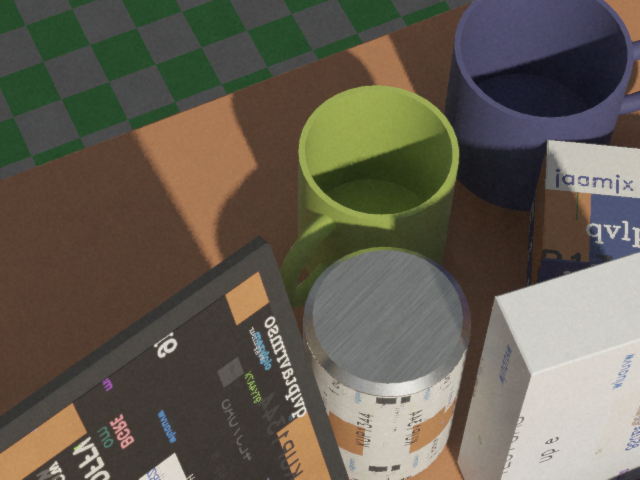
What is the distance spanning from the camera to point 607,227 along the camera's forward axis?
2.605ft

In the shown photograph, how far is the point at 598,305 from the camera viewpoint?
0.656 metres

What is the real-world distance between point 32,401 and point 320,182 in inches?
11.11

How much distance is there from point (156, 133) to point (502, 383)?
11.69 inches

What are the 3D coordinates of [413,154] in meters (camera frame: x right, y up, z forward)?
(0.048, 0.044, 0.851)

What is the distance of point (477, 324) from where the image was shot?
33.31 inches

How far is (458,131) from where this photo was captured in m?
0.858

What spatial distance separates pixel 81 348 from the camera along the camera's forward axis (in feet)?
2.742

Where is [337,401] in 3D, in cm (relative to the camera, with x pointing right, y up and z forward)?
(0.8, -7.2, 73.1)

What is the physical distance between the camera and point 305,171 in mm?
789

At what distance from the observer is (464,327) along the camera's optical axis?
723mm

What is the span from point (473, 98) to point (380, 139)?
57 mm

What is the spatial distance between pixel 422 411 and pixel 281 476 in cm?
6.9

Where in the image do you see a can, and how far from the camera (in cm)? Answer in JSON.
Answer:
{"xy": [387, 358], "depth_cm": 71.4}

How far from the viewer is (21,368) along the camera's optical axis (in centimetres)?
83.0

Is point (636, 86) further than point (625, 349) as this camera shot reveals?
Yes

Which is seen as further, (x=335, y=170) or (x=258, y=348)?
(x=335, y=170)

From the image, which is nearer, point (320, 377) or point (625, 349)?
point (625, 349)
